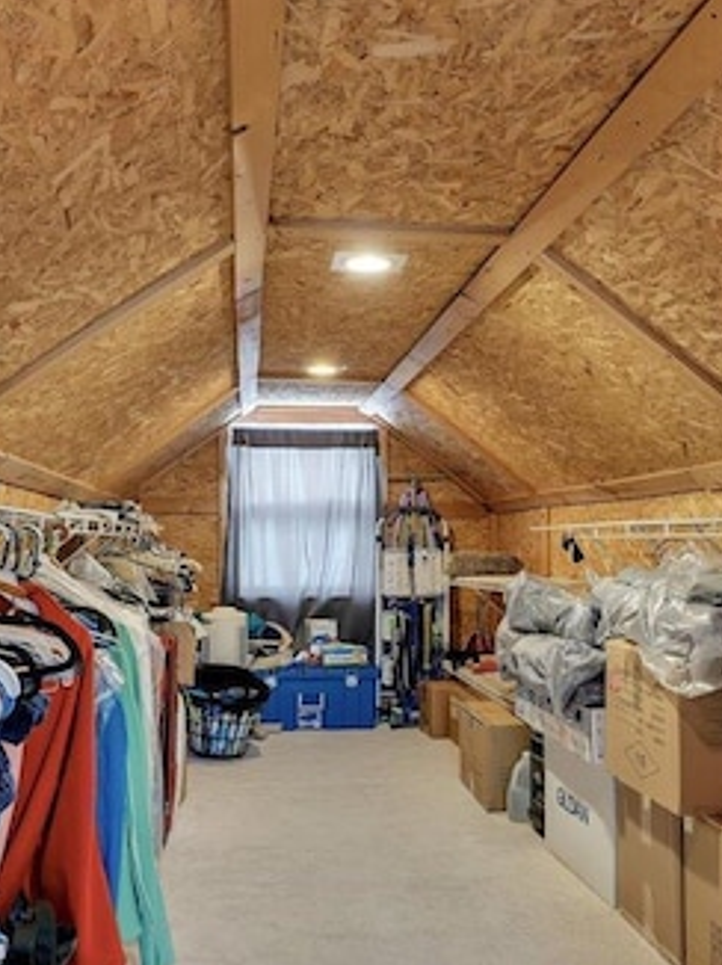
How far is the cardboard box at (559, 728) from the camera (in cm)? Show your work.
Opposite edges: (515, 713), (605, 727)
Real size ≈ 32.3 cm
Apparent size = √((605 - 515)² + (727 - 713)²) = 91 px
Focal length ≈ 960 px
Depth = focal length · real size / apparent size = 960 · 32.3 / 91 = 340.7 cm
